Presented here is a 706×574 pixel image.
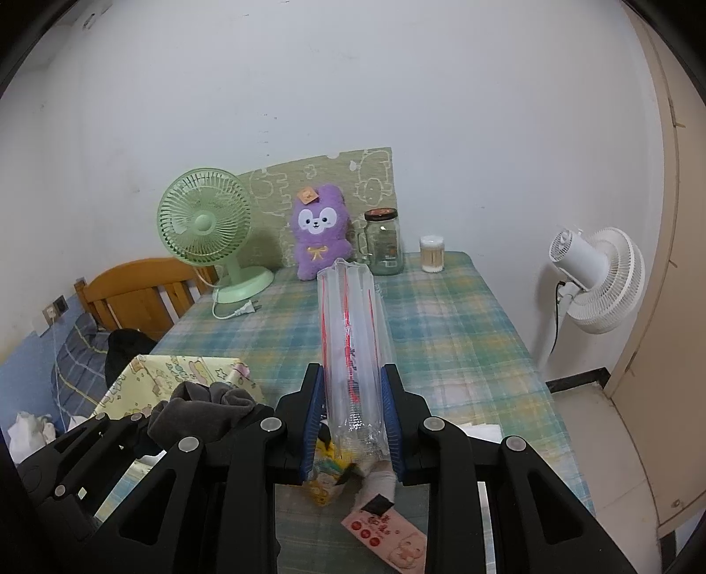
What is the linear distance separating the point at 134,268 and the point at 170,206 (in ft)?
1.730

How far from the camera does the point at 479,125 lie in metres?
0.497

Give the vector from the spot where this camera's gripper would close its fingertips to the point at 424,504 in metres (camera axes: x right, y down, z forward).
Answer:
(0.067, 0.148, 0.064)

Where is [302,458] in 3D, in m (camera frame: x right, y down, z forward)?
(-0.014, 0.045, 0.069)

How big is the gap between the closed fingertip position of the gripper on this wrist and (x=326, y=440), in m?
0.119

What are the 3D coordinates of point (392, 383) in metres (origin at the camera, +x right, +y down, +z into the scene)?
(0.016, 0.031, 0.102)

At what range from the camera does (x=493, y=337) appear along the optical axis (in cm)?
37.1

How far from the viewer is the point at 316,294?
1.885 feet

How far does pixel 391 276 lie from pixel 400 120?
37.2cm

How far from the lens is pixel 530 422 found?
23.6 cm

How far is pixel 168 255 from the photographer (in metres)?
0.735

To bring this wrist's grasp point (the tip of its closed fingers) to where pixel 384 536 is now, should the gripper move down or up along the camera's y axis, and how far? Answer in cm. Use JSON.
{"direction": "down", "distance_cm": 15.1}

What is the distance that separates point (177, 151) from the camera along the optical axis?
0.568 meters

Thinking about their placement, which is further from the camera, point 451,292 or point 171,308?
point 171,308

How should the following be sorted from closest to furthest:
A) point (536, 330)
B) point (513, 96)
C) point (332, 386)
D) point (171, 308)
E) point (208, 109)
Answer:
point (332, 386), point (513, 96), point (208, 109), point (536, 330), point (171, 308)

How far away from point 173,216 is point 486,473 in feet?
1.988

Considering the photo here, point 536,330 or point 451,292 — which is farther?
point 536,330

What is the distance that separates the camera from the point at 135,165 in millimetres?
580

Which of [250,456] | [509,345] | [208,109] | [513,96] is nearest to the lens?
[250,456]

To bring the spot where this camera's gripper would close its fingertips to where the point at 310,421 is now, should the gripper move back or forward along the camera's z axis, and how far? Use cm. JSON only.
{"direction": "back", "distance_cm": 4.7}

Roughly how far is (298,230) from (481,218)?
0.462 metres

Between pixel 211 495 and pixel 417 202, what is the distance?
2.207ft

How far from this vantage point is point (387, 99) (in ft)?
1.623

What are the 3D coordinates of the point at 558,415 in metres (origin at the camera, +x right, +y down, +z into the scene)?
(0.244, 0.131, 0.230)

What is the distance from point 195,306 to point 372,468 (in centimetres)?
60.0

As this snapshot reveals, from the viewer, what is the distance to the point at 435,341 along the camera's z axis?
390mm

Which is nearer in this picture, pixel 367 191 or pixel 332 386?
pixel 332 386
